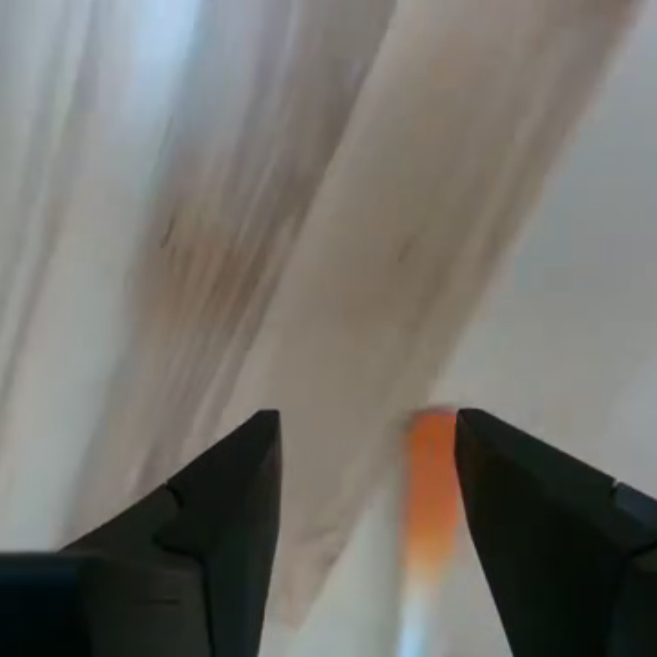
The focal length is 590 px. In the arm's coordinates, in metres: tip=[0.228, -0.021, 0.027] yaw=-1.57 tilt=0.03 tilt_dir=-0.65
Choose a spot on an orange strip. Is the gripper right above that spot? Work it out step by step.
Orange strip: at (433, 482)
Where the gripper would land: (355, 364)
Gap right in the picture ~ 0.021 m
Gap up in the picture ~ -0.034 m
Picture right, in the arm's axes = (cos(yaw), sin(yaw)) = (cos(-1.57), sin(-1.57)) = (0.001, -1.000)
Picture up, in the arm's axes = (-sin(yaw), cos(yaw)) = (1.000, 0.001)
Move = gap right * picture right + gap up * picture up = 0.021 * (0.001, -1.000) + (-0.034) * (1.000, 0.001) = (-0.034, -0.021) m
Target = tip + move = (0.228, -0.021) + (-0.034, -0.021) = (0.194, -0.042) m
Length of the move = sqrt((-0.034)**2 + (-0.021)**2) = 0.040 m
Lined up (within 0.02 m)? 0.040 >= 0.02, so no
